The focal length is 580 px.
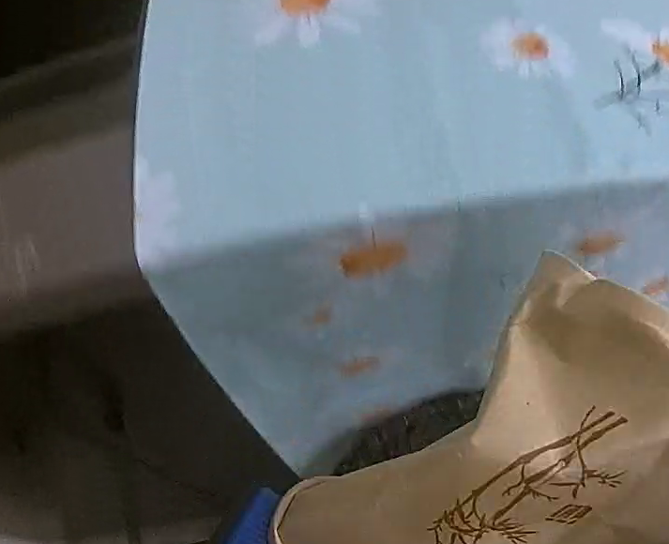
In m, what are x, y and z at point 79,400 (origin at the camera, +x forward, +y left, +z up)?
(0.322, 0.158, -0.071)

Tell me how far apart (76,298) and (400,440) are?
0.360 m

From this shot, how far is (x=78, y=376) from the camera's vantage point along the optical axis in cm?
28.5

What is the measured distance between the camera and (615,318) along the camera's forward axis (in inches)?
3.53

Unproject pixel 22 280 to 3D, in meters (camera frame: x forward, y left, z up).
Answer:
(0.188, 0.113, 0.000)

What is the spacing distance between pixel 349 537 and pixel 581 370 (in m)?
0.052

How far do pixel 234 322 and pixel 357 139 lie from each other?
0.088 metres

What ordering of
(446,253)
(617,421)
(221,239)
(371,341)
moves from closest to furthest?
1. (617,421)
2. (221,239)
3. (446,253)
4. (371,341)

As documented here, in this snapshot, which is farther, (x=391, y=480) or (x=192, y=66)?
(x=192, y=66)

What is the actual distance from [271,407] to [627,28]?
0.944 ft

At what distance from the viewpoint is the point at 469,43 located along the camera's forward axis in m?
0.230

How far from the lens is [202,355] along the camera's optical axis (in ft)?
0.830

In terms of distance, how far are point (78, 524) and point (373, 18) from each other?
986 millimetres

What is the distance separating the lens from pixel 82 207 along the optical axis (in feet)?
0.652

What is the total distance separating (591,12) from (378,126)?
0.134 meters

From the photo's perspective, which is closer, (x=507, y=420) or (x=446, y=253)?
(x=507, y=420)

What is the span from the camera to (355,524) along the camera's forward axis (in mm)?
98

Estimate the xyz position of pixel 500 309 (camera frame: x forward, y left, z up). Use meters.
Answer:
(0.297, -0.087, -0.019)

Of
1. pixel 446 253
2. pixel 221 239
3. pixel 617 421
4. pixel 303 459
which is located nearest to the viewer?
pixel 617 421

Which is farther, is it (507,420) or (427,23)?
(427,23)

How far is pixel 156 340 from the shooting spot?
0.847ft

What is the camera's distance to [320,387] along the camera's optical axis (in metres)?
0.349

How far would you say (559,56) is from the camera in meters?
0.227
